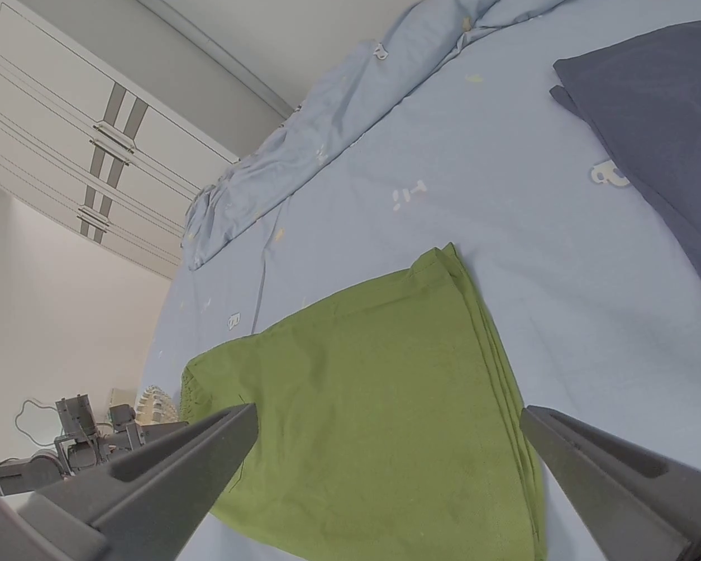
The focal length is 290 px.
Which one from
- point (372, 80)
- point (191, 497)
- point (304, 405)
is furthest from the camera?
point (372, 80)

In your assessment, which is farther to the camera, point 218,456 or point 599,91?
point 599,91

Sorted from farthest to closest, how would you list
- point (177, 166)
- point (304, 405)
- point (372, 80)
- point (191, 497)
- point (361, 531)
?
1. point (177, 166)
2. point (372, 80)
3. point (304, 405)
4. point (361, 531)
5. point (191, 497)

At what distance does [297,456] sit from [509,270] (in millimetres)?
267

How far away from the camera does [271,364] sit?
0.35m

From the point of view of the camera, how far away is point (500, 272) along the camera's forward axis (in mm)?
219

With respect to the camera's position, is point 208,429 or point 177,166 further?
point 177,166

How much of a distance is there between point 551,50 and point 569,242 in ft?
1.03

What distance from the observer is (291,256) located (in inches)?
19.10

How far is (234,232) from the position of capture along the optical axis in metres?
0.78

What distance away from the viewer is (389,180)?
382mm

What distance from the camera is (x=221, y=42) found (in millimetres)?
1156

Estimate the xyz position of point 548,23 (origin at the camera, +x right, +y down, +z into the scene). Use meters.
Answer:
(0.301, -0.406, 0.289)

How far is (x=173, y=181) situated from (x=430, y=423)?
162.7 centimetres

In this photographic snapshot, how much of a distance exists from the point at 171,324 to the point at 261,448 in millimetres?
825

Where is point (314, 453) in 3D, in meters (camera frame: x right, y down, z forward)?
(-0.037, 0.166, 0.255)

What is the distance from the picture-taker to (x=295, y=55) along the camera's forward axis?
1234 millimetres

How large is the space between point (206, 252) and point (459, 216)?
2.740ft

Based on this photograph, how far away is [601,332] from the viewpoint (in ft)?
0.48

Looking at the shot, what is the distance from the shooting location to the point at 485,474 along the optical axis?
157 mm

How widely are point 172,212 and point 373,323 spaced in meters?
1.72

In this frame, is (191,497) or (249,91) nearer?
(191,497)

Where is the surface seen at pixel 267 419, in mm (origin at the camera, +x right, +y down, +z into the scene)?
(-101, 164, 321)
